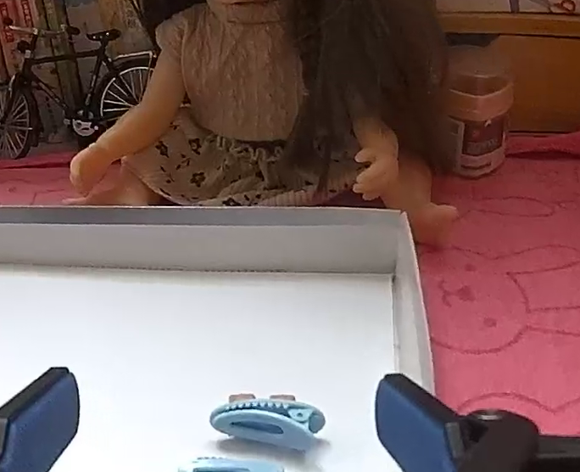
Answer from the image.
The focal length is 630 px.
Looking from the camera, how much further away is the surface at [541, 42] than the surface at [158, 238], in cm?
8.7
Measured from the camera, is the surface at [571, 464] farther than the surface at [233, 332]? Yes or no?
No.
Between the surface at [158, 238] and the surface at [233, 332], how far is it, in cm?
6.6
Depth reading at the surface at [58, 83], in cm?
44.4
